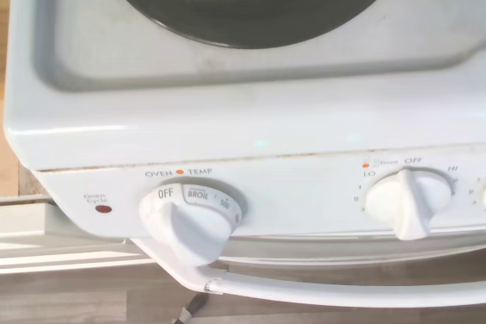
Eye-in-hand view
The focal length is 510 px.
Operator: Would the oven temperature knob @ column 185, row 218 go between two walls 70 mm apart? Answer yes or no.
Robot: yes
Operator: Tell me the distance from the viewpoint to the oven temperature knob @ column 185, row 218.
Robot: The depth is 29.5 cm.
